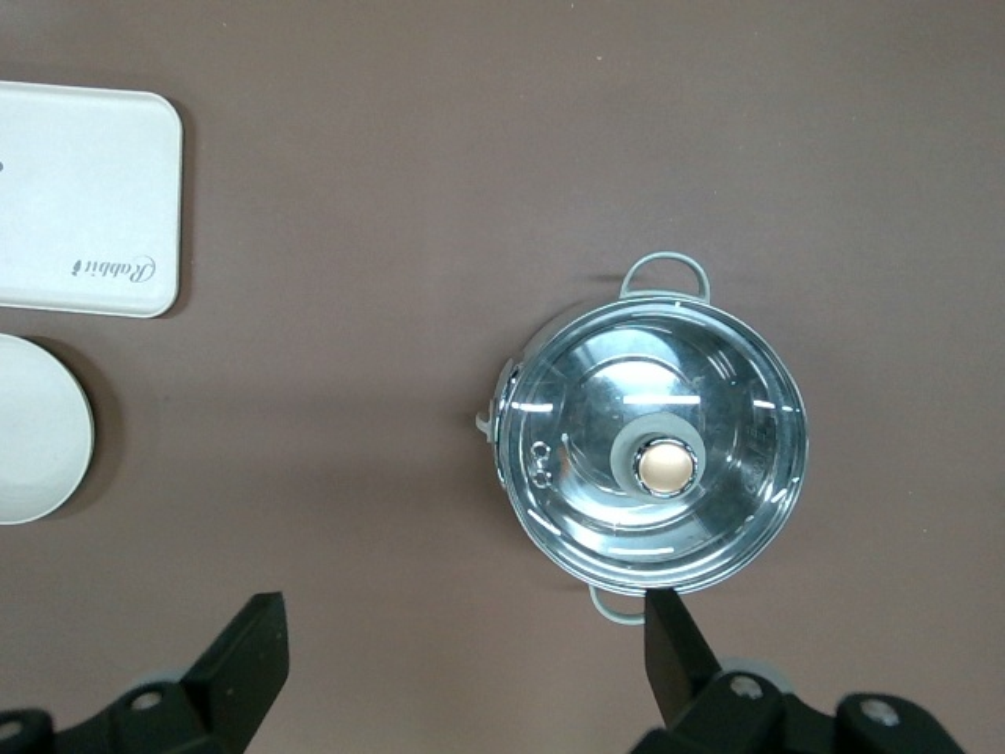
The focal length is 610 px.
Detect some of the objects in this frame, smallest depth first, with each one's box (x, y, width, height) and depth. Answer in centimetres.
silver pot: [477, 251, 330, 371], 43.2 cm
white rectangular box: [0, 82, 182, 235], 60.9 cm
white round plate: [0, 335, 94, 190], 63.1 cm

